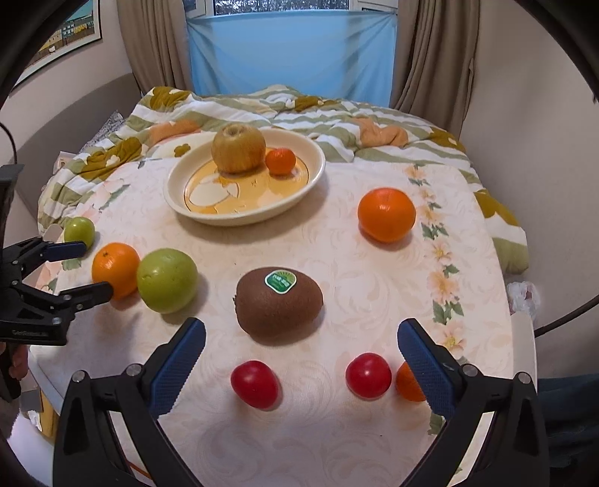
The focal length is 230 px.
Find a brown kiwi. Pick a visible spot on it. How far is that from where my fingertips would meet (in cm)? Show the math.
Where the fingertips would meet: at (302, 319), depth: about 12.9 cm
Brown kiwi: at (279, 305), depth: about 14.6 cm
Ahead = object depth - fingertip depth = 14.6 - 12.9 = 1.7 cm
Right of the fingertips: about -1.5 cm
Down from the fingertips: about -0.4 cm
Straight-line distance = sqrt(ahead^2 + right^2 + down^2) = sqrt(1.7^2 + (-1.5)^2 + (-0.4)^2) = 2.3 cm
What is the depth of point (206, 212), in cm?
24.4
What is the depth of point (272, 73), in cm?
110.9
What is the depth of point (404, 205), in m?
0.199
